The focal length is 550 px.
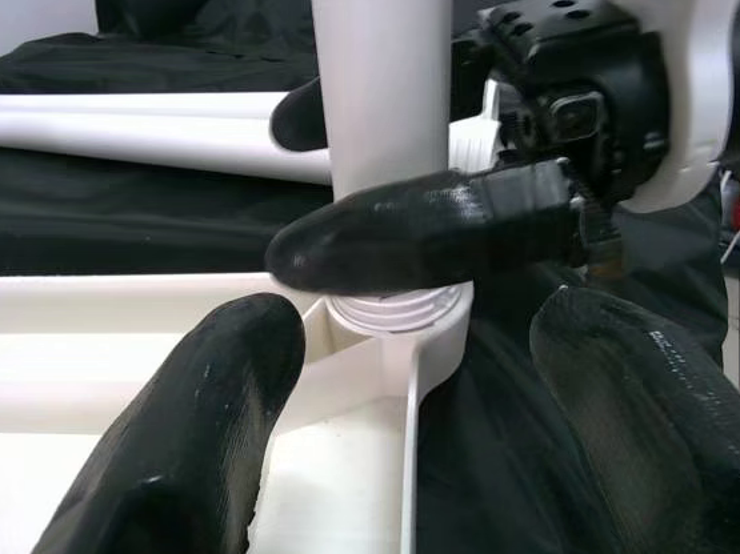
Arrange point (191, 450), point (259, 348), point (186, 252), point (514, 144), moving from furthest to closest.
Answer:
point (186, 252)
point (514, 144)
point (259, 348)
point (191, 450)

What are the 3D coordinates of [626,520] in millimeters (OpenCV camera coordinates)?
(34, 32, 71)

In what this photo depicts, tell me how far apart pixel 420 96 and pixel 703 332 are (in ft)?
0.555

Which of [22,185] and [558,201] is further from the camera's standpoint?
[22,185]

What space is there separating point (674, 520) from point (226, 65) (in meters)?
0.471

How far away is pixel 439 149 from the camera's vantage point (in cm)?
13.0

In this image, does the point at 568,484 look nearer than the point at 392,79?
No

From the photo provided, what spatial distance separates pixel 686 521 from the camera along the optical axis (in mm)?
59

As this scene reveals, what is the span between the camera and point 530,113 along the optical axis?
0.135 m

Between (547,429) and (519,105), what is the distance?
0.106 meters

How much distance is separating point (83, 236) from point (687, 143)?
0.840 ft

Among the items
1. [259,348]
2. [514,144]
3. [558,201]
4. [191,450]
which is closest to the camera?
[191,450]

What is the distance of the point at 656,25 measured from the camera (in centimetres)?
12.2

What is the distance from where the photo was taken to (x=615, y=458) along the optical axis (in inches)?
2.85

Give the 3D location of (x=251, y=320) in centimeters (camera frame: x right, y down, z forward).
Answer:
(-1.9, 0.7, 8.7)

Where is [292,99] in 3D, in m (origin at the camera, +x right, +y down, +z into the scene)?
(-0.026, -0.061, 0.186)

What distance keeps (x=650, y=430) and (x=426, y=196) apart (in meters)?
0.066

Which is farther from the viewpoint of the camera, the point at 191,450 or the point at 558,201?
the point at 558,201

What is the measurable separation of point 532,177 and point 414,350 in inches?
2.57

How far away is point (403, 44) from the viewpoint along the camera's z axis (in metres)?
0.114

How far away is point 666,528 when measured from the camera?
62mm

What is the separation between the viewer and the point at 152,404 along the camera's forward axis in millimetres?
64

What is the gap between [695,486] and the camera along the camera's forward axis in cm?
5.7
